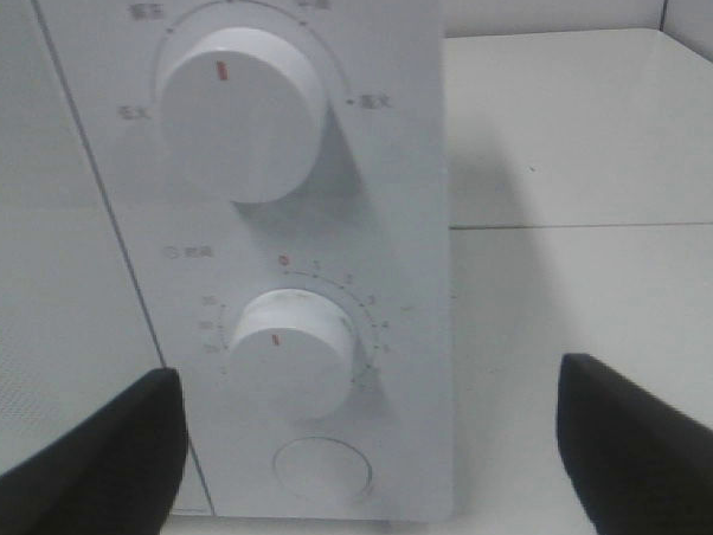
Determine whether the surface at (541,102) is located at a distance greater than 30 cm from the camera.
Yes.
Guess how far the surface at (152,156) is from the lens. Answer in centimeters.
15.3 cm.
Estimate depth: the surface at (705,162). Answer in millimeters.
514 mm.
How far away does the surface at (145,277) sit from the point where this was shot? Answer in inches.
6.9 in.
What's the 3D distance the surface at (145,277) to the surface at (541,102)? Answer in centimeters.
58.3 cm.
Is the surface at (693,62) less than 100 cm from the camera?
Yes.
